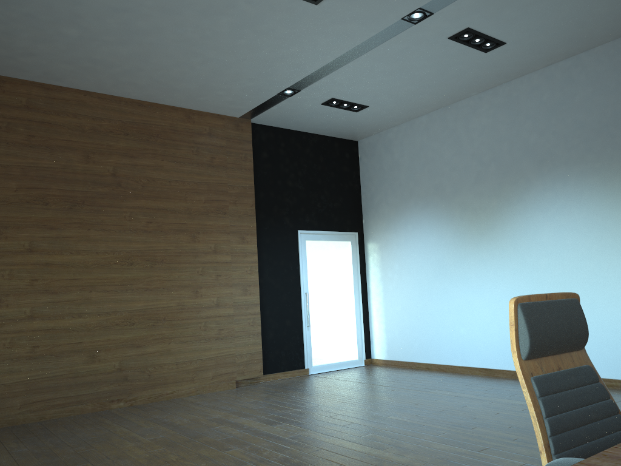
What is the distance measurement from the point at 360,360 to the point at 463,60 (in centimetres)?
474

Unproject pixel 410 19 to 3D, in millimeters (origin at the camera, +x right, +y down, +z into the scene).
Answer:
(945, -2255, 5091)

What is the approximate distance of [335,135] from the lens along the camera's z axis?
8.61 m

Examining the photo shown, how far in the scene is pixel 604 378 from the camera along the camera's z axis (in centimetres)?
581

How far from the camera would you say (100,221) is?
6.28 metres

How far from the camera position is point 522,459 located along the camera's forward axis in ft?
11.7

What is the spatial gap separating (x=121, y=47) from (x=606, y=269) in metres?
5.55

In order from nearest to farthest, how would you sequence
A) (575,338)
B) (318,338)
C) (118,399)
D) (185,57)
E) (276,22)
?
(575,338), (276,22), (185,57), (118,399), (318,338)

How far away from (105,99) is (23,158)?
1.20 meters

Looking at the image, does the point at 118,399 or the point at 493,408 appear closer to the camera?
the point at 493,408

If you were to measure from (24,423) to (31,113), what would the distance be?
334cm

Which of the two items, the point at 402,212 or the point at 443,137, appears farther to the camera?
the point at 402,212

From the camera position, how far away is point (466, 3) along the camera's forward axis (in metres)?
4.86

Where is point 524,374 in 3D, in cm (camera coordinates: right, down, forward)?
(68, 37, 171)

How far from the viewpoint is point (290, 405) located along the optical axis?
582 centimetres

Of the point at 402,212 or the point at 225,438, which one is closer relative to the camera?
the point at 225,438

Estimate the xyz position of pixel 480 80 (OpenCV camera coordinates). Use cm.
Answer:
(210, -220, 667)

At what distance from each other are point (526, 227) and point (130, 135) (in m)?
4.98

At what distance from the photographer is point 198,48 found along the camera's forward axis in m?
5.43

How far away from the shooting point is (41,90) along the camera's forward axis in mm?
6024

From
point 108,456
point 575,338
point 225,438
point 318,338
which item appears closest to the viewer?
point 575,338

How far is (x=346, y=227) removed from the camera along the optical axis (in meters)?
8.69

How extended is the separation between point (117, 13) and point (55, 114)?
75.1 inches
